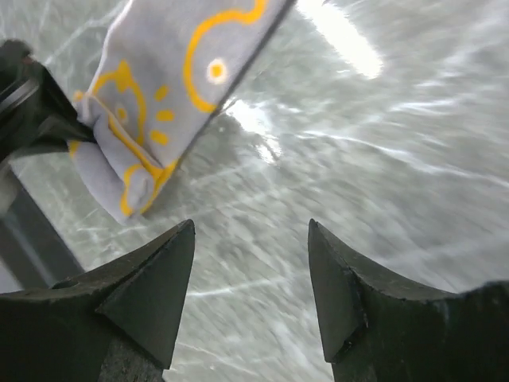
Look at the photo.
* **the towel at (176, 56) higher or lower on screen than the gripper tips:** higher
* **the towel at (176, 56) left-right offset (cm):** left: 7
